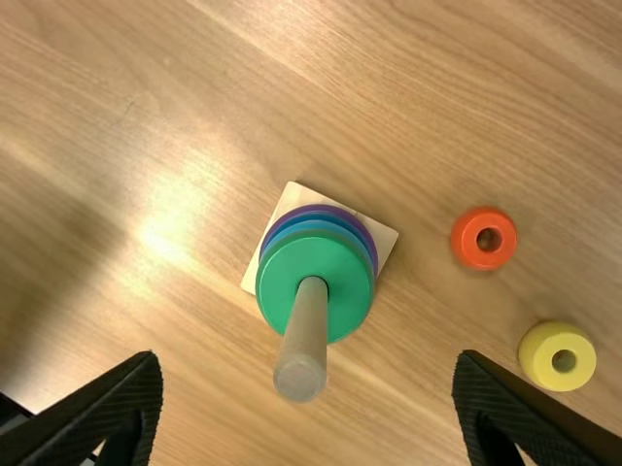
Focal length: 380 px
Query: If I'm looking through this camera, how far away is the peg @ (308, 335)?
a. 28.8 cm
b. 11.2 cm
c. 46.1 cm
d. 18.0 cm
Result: b
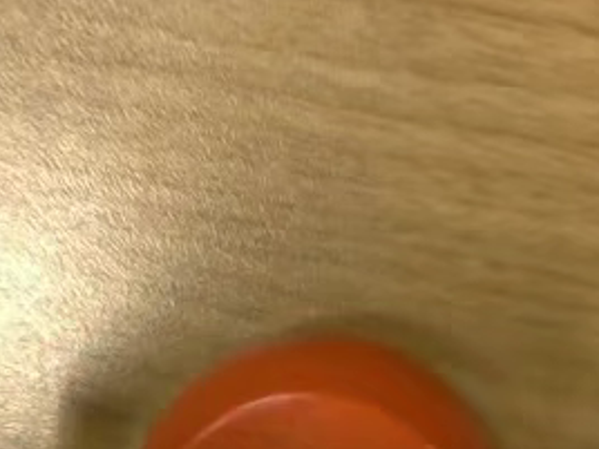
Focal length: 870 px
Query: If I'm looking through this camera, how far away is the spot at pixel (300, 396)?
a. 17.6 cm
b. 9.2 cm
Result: b
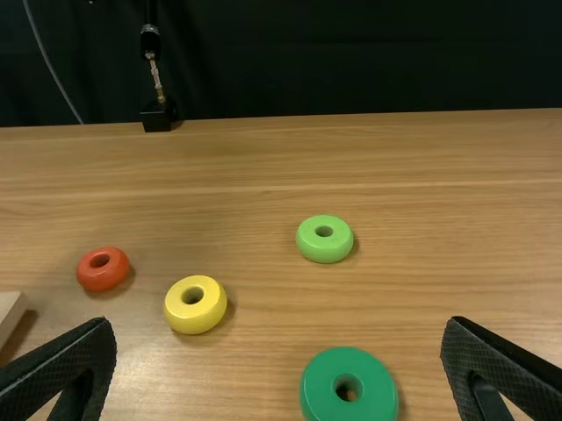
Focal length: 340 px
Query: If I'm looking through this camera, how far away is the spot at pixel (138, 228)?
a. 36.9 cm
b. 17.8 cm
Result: a
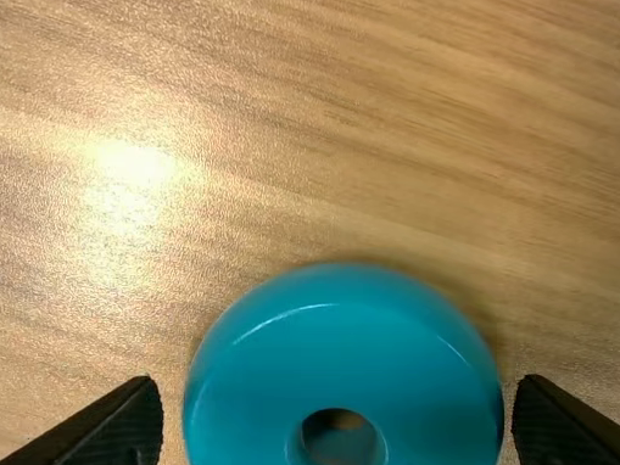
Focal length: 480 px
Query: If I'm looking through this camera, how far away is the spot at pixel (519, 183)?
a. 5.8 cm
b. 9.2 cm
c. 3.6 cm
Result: b
